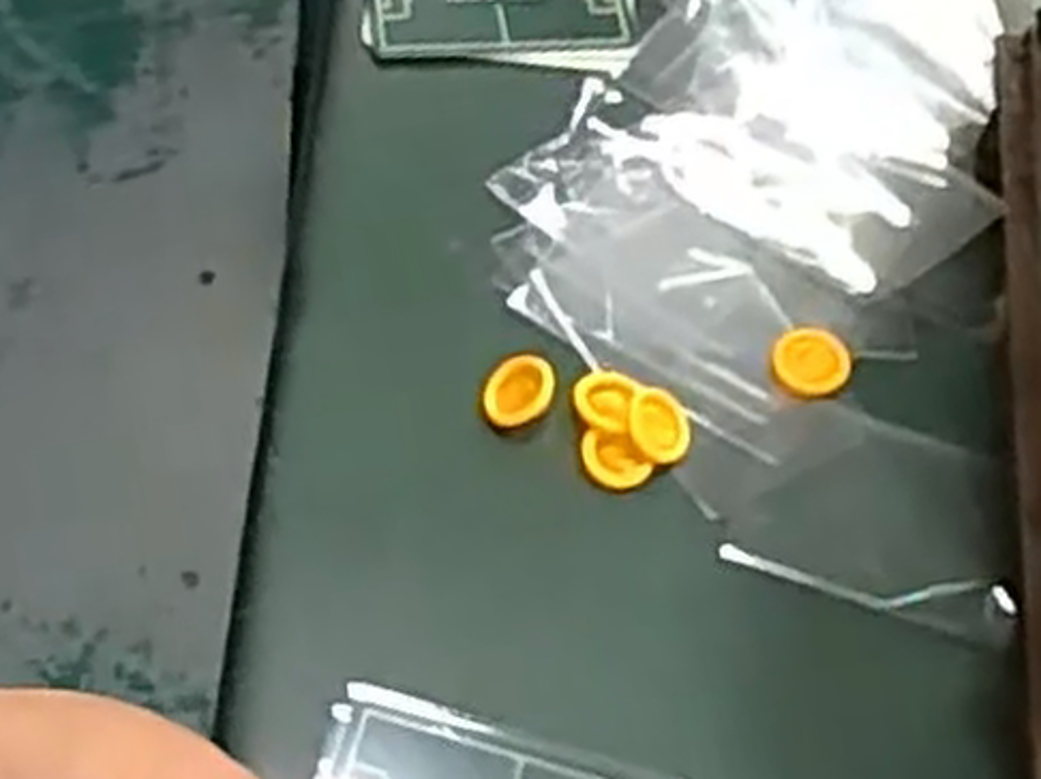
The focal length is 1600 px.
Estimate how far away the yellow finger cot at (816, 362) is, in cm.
44.5
